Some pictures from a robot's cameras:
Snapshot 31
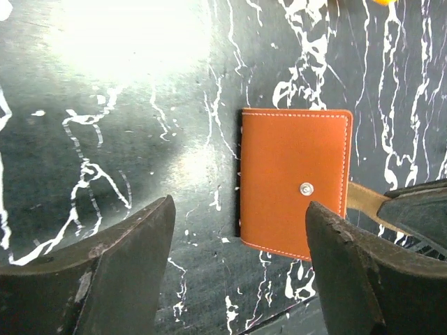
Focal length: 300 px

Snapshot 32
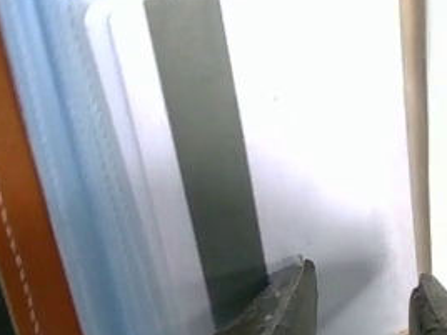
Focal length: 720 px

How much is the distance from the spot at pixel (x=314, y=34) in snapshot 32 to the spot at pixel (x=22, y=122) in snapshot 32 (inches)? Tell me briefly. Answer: Roughly 2.1 in in a straight line.
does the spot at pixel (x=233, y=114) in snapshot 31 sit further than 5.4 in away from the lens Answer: Yep.
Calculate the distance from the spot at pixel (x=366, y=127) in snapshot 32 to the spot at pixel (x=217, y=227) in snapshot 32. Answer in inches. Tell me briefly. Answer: About 1.5 in, straight-line.
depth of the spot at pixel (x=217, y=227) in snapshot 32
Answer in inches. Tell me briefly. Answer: That's 5.6 in.
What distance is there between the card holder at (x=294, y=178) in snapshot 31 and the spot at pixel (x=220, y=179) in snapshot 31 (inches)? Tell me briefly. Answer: About 2.2 in apart.
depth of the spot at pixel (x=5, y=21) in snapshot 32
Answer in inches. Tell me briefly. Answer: Depth: 4.9 in.
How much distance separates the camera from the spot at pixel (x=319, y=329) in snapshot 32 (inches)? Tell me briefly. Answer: Its depth is about 6.2 in.
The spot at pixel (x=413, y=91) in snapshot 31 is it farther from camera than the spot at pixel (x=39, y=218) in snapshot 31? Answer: Yep.
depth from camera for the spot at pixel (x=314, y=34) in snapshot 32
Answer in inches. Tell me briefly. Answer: Depth: 5.5 in.
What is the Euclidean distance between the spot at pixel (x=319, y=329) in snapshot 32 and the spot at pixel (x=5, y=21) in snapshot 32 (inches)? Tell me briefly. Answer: I'd say 3.5 in.
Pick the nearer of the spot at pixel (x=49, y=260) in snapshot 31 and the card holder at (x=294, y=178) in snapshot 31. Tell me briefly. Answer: The spot at pixel (x=49, y=260) in snapshot 31 is nearer the lens.
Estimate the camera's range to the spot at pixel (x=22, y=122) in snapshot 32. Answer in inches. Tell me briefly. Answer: Approximately 5.0 in.
